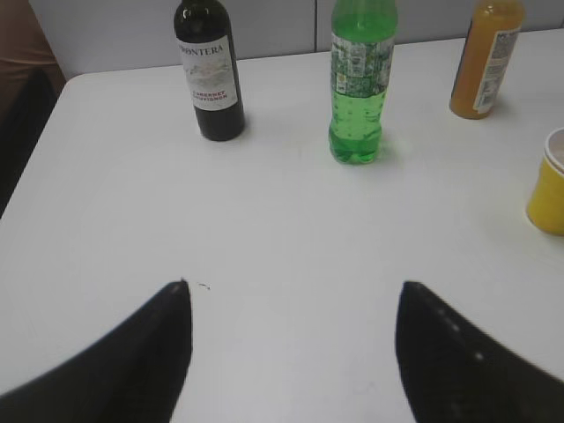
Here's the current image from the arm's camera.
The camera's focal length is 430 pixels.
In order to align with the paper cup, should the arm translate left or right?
right
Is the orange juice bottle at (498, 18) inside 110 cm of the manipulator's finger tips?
Yes.
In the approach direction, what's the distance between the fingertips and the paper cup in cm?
27.3
